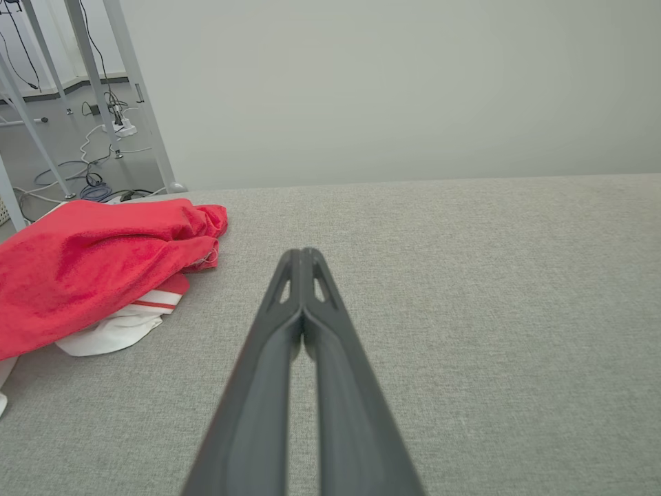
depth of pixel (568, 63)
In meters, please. 0.565 meters
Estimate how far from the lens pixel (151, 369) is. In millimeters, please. 238 millimeters
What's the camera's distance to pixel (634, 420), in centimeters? 21.9 centimeters
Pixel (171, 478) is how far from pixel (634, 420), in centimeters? 28.1 centimeters
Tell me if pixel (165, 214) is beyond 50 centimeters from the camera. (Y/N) N
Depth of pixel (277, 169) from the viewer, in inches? 27.1 inches
